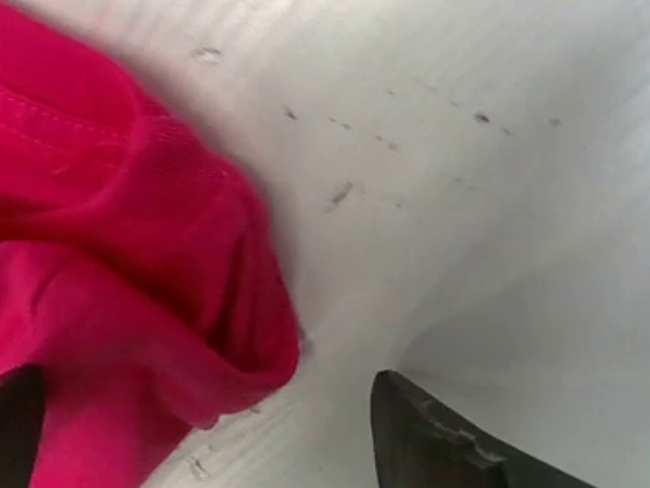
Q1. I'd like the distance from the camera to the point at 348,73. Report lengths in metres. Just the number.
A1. 0.132

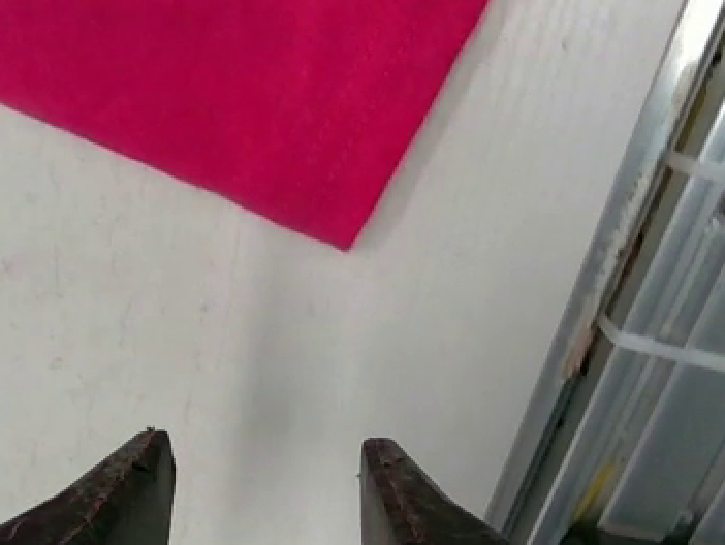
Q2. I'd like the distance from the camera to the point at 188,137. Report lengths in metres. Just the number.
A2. 0.201

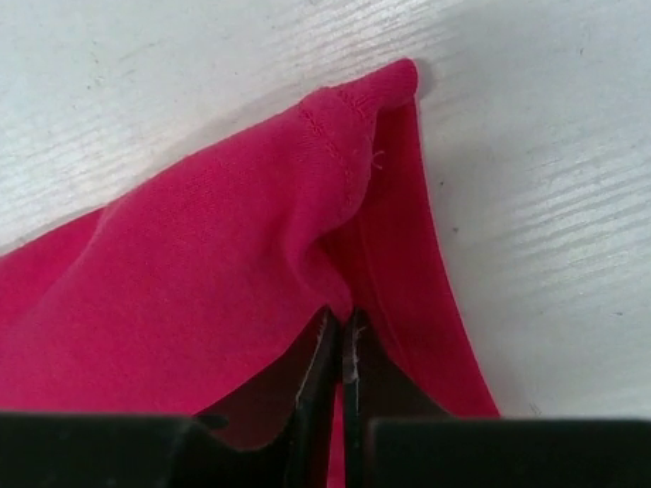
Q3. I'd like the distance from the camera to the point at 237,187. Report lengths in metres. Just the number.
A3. 0.138

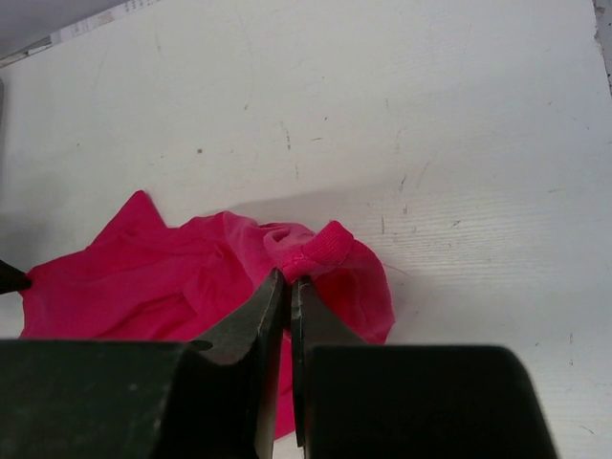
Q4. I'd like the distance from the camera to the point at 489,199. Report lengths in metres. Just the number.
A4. 0.316

